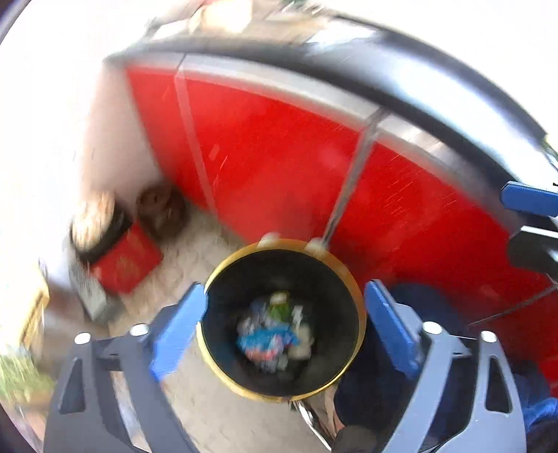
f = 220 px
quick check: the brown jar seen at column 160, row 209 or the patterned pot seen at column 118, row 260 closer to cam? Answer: the patterned pot
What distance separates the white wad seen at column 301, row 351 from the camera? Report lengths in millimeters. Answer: 456 mm
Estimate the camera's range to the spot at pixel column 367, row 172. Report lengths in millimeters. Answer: 273 mm
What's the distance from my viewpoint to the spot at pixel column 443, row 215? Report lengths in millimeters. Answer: 232 mm
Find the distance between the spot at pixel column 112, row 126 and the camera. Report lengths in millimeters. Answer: 575 mm
